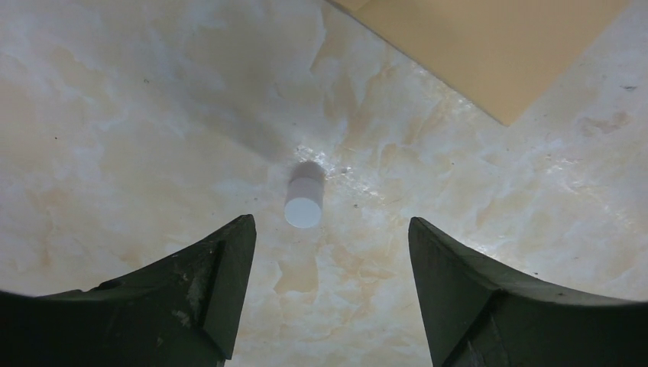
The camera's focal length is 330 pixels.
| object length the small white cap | 2.7 centimetres. |
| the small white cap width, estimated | 1.8 centimetres. |
